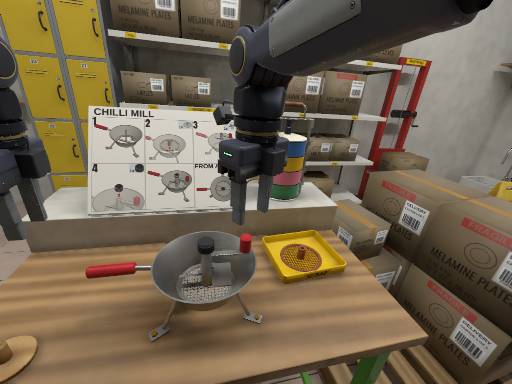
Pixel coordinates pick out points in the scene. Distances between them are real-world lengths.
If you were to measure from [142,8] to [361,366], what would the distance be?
2.206 meters

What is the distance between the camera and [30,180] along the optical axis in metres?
0.353

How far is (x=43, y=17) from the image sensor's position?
4.940ft

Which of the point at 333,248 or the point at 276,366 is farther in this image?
the point at 333,248

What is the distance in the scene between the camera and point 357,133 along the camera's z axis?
2903 millimetres

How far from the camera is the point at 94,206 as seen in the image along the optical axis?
62.2 centimetres

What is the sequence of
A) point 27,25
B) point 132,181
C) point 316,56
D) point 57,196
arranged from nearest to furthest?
1. point 316,56
2. point 132,181
3. point 57,196
4. point 27,25

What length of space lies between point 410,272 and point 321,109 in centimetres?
152.8

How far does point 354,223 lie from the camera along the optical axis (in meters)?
1.163

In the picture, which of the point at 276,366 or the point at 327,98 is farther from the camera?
the point at 327,98

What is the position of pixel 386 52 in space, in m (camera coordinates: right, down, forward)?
(1.169, -1.250, 2.075)

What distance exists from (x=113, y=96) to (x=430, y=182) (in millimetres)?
2247

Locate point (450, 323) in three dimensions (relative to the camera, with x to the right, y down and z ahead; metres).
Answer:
(0.889, 0.601, 1.059)

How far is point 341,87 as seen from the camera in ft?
6.948

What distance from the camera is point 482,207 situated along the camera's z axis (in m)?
1.065

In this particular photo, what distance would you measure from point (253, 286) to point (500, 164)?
442.7 cm

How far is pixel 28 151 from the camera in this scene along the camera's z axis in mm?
315

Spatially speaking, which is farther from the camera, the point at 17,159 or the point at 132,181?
the point at 132,181

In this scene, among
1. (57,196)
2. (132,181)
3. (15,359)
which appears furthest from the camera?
(57,196)

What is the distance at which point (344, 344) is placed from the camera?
1.494 ft

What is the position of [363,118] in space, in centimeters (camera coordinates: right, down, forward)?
(104.6, -71.5, 225.3)

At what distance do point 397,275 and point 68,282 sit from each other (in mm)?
1484

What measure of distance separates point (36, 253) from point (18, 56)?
174.8 centimetres
